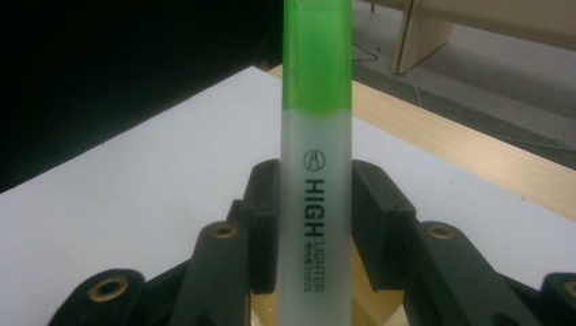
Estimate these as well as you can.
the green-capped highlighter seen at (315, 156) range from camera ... 83 mm.
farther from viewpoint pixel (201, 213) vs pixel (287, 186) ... Pixel (201, 213).
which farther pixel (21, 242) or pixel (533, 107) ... Pixel (533, 107).
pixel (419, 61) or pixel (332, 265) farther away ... Pixel (419, 61).
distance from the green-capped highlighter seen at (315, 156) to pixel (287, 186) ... 12 mm.
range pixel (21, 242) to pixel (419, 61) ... 2127 mm.
